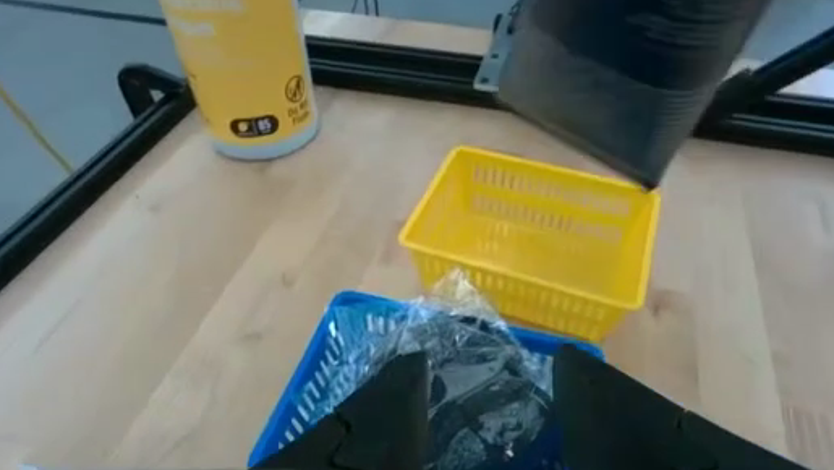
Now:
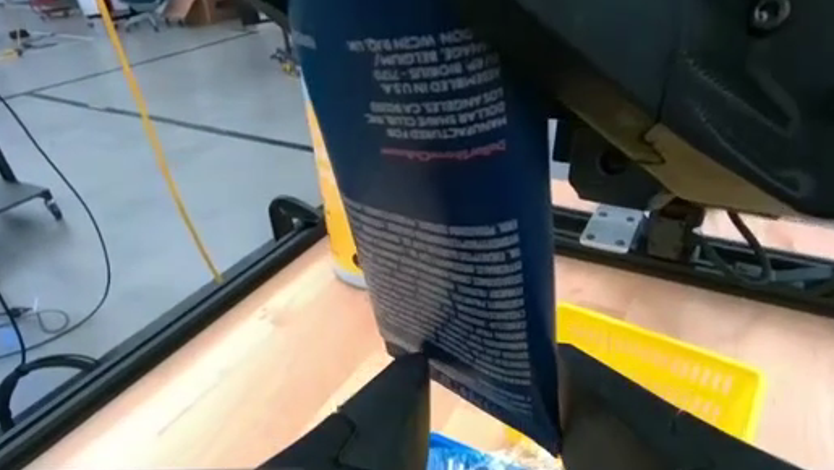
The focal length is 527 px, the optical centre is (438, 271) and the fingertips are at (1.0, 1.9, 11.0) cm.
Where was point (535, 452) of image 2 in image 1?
[454, 290]
